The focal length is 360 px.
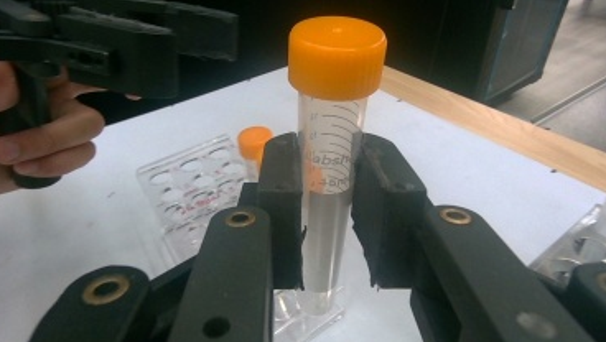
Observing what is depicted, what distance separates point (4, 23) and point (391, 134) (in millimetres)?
359

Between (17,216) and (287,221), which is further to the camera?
(17,216)

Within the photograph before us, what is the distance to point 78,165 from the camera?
0.209 metres

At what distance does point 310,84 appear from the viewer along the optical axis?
6.9cm

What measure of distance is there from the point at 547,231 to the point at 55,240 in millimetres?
422

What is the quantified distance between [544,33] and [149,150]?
191.1 cm

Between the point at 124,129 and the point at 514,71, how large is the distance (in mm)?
1766

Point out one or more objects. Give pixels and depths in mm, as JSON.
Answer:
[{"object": "orange cap", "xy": [336, 60], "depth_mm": 65}]

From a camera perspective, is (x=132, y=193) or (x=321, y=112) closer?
(x=321, y=112)

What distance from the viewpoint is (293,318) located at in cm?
22.1

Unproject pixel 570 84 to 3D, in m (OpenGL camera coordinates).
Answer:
(1.461, 0.473, -1.942)

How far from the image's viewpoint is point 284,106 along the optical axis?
487 mm

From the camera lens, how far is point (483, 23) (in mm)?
1311

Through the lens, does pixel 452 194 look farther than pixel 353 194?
Yes

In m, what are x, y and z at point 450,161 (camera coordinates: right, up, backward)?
(0.153, 0.010, -0.371)

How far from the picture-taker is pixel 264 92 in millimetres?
520

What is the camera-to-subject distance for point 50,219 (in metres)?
0.339

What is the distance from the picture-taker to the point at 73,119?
0.195 metres
